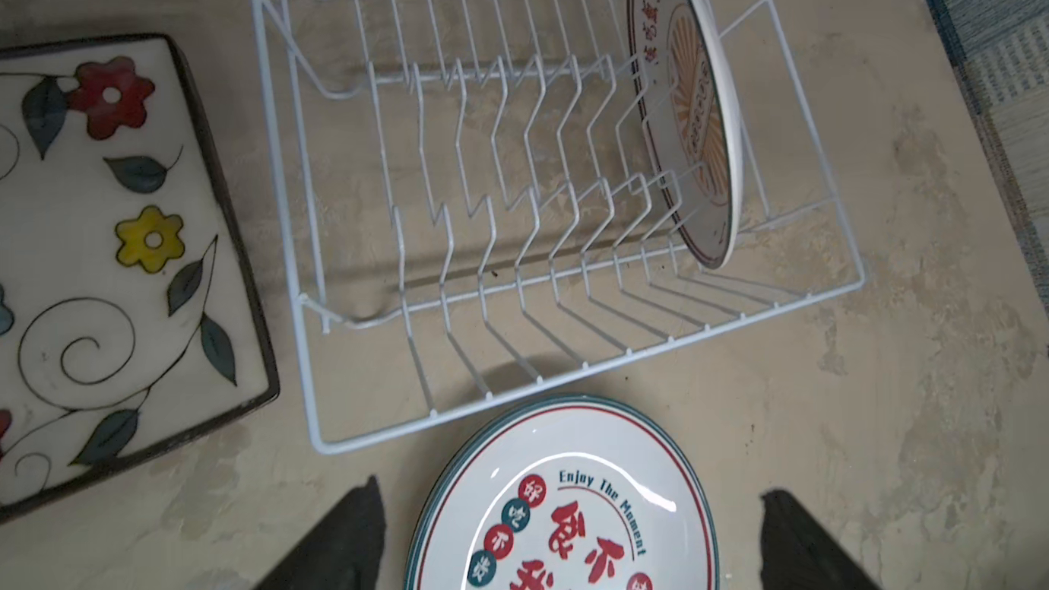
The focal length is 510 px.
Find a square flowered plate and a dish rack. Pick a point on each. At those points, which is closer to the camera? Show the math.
Square flowered plate: at (69, 337), depth ≈ 25.6 cm
Dish rack: at (454, 96), depth ≈ 39.1 cm
Compare the depths: 25.6 < 39.1
Closer to the camera: square flowered plate
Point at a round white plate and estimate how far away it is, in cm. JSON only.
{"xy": [561, 565], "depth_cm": 32.6}
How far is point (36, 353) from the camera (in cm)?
25.1
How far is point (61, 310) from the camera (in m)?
0.258
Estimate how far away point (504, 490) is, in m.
0.324
